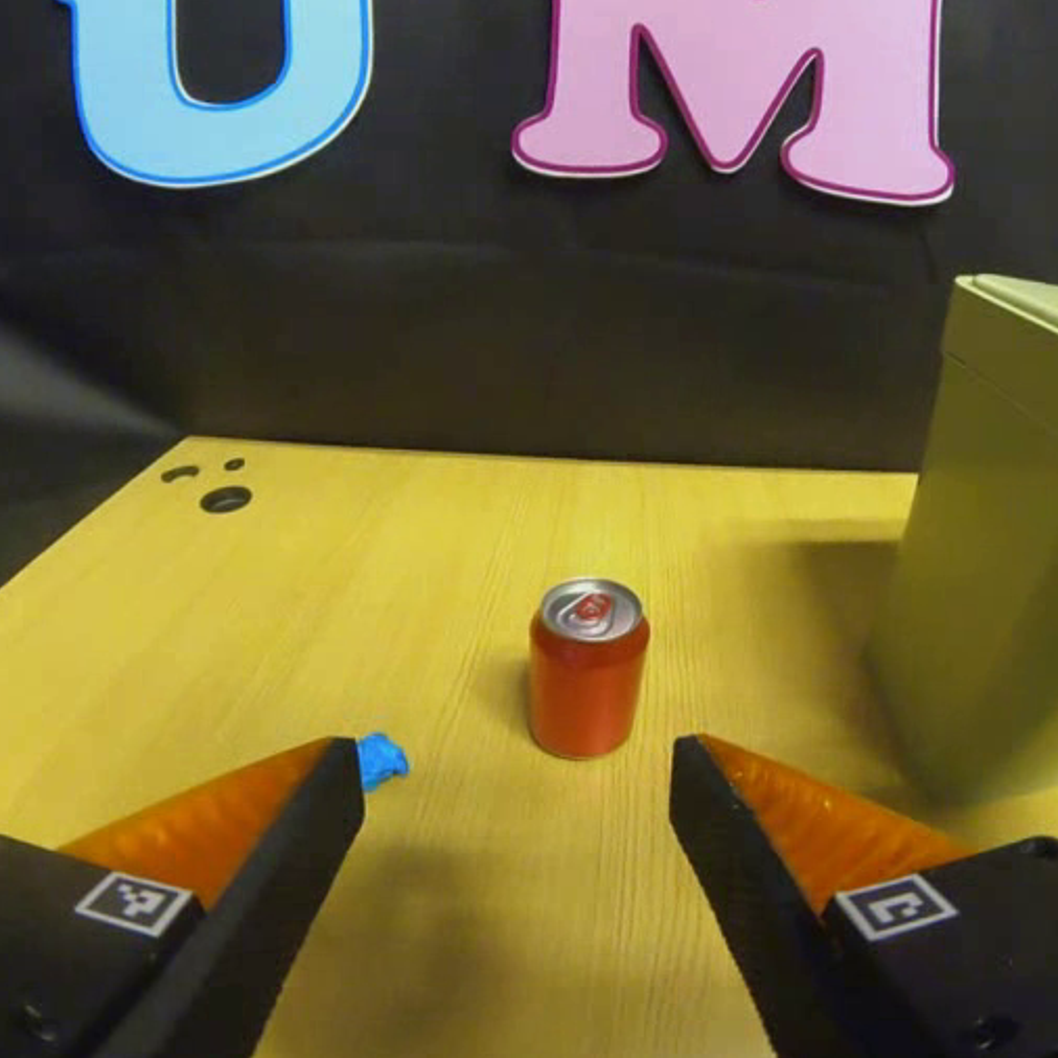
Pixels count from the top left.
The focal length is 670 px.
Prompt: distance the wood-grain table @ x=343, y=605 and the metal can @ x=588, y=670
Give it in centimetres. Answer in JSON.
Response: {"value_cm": 23.6}

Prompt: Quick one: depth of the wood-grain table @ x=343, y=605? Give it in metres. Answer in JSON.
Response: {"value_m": 0.485}

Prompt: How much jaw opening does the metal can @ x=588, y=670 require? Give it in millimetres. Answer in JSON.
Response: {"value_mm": 56}

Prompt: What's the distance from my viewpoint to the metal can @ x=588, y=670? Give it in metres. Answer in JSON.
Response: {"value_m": 0.317}

